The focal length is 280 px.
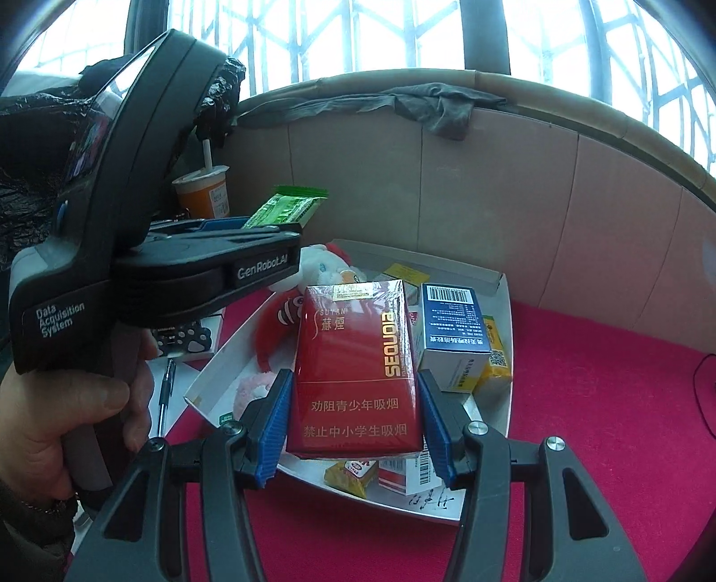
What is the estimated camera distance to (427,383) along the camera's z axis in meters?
0.103

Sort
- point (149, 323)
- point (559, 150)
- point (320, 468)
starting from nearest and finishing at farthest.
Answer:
point (149, 323) < point (320, 468) < point (559, 150)

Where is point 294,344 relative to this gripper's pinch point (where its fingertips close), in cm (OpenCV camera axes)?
(-6.3, 0.6, 15.0)

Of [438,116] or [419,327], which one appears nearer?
[419,327]

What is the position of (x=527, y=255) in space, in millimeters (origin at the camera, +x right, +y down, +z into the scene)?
(229, -64, 311)

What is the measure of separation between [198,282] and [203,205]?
332mm

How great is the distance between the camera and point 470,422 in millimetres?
77

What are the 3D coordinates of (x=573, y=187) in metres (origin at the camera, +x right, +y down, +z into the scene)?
(0.265, -0.141, 0.234)

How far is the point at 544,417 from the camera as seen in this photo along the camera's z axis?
0.205 m

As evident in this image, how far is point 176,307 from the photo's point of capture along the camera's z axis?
0.066 meters

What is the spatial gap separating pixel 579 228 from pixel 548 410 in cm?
22.8

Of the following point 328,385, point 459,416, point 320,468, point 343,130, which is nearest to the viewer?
point 459,416

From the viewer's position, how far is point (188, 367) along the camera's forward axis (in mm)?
268

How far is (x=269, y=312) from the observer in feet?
0.901

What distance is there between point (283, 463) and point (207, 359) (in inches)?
6.09

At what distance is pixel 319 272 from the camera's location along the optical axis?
258mm

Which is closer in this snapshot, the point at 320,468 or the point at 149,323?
the point at 149,323

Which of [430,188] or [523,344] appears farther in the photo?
[430,188]

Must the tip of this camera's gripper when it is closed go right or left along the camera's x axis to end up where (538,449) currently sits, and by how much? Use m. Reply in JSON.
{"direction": "right", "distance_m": 0.058}

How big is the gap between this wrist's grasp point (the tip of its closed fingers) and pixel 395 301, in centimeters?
4.2

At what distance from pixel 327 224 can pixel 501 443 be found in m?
0.394

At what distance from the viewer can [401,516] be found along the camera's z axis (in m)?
0.156

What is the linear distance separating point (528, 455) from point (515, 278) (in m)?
0.331

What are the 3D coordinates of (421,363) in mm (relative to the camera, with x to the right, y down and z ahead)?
(48, 43, 191)

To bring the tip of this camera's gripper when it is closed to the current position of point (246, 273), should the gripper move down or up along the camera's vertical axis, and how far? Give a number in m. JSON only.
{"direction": "up", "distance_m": 0.047}

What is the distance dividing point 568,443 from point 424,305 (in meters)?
0.200

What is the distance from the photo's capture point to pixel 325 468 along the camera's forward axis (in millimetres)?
189
